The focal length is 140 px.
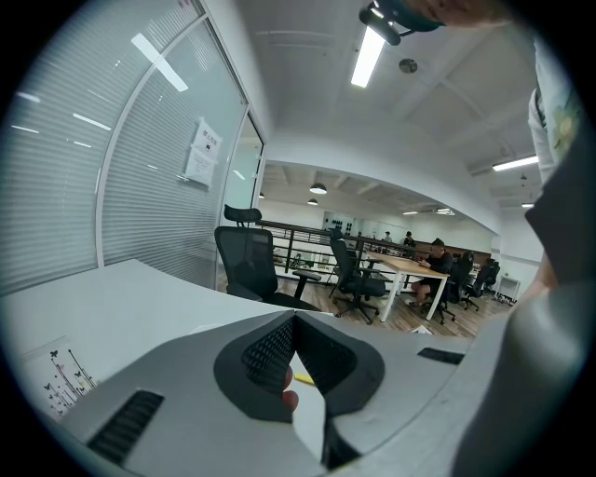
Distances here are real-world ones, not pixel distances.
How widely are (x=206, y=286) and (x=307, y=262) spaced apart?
207.7 centimetres

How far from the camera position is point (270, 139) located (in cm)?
225.6

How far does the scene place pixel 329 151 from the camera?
7.618 ft

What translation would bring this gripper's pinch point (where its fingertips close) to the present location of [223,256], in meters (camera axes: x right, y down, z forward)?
(-0.529, 0.072, 0.788)

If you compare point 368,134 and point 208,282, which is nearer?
point 208,282

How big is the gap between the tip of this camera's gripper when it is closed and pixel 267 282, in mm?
1105

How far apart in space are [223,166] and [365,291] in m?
2.156

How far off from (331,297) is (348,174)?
7.336ft

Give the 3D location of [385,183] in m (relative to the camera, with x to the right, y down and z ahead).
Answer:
(1.713, -1.085, 2.442)

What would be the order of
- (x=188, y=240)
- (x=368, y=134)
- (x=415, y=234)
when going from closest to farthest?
(x=188, y=240), (x=368, y=134), (x=415, y=234)

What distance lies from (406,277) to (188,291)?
3.668 metres

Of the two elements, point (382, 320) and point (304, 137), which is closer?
point (382, 320)

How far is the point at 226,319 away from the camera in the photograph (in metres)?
0.349

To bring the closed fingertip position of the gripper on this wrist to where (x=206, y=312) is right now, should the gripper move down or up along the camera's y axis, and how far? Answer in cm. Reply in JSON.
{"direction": "down", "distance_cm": 16.9}

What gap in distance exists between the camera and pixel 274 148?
233.7 centimetres

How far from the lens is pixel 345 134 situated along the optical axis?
7.464ft

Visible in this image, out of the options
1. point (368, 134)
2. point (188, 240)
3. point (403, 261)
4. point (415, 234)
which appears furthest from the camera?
point (415, 234)

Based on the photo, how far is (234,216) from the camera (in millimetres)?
1094

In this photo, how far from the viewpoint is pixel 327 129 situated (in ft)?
7.451

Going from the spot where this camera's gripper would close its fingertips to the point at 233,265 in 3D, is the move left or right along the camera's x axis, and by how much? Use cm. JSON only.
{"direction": "left", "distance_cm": 47.4}

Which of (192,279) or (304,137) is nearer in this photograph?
(192,279)

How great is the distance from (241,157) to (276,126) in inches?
52.95

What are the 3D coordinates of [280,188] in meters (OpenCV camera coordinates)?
(-0.534, -1.480, 4.020)

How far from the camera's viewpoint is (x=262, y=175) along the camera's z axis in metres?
2.358

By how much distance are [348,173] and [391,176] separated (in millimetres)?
889

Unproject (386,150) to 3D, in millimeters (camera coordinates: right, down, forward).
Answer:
(1746, -1768, 2286)

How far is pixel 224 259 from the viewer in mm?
903
